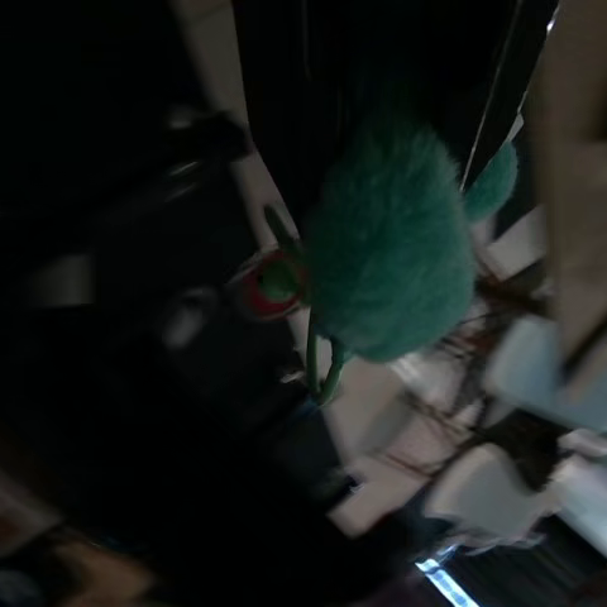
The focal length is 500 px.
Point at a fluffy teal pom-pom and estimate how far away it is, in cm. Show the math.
Location: (387, 243)
Edge pixels: (364, 123), (404, 354)
Size in pixels = √((404 − 364)² + (354 − 123)²) = 234 px
Real size ≈ 3.3 cm
Depth = focal length × real size ÷ size in pixels = 500 × 3.3 ÷ 234 = 7.1 cm
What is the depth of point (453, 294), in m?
0.07
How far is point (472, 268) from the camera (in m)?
0.08
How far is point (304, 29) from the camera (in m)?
0.06
